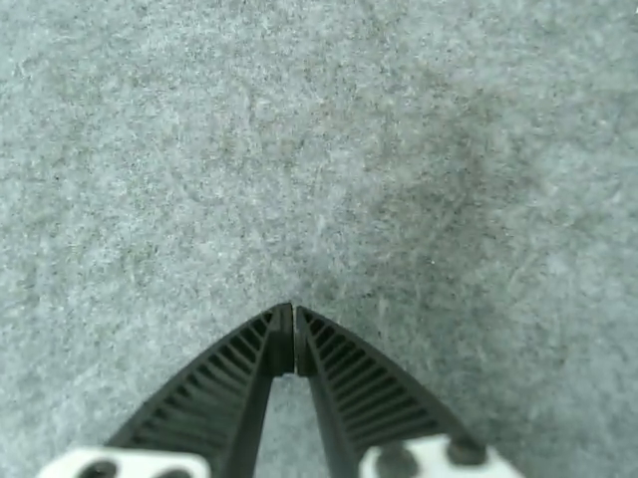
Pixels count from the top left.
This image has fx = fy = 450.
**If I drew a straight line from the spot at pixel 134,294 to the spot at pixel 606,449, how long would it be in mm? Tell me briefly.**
roughly 164 millimetres

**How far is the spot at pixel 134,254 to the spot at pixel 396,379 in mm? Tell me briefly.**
Approximately 115 millimetres.

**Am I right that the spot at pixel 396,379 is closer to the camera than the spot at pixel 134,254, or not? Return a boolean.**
true

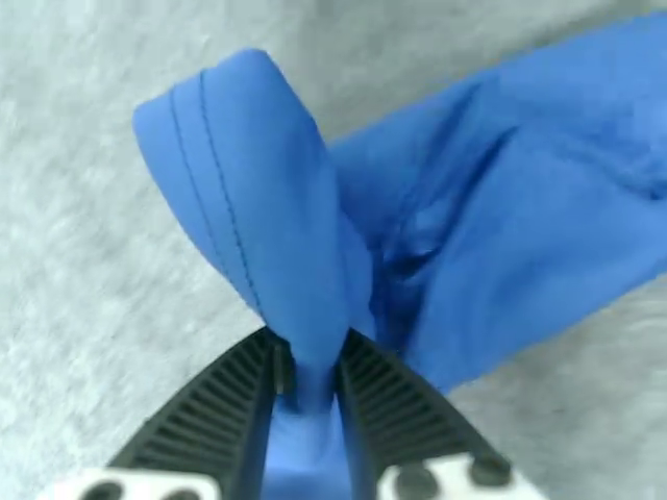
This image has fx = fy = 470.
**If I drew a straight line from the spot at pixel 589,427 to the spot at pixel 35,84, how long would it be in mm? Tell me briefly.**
roughly 323 millimetres

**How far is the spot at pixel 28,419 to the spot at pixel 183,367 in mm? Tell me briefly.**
Approximately 101 millimetres.

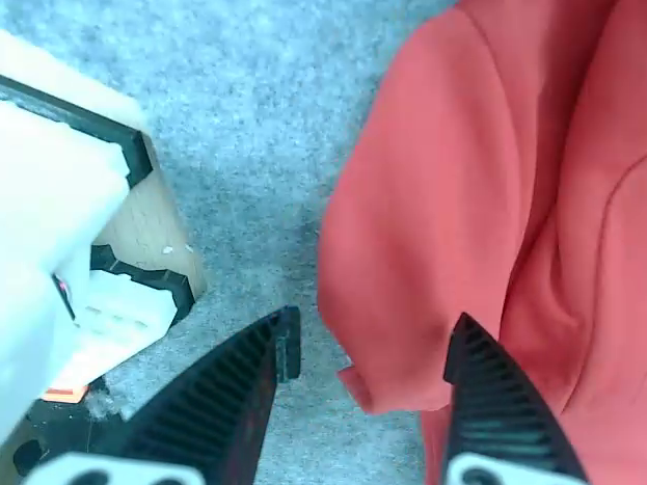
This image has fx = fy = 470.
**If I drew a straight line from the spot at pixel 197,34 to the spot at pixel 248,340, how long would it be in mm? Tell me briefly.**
roughly 83 millimetres

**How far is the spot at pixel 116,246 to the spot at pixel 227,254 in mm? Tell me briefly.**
Approximately 40 millimetres.

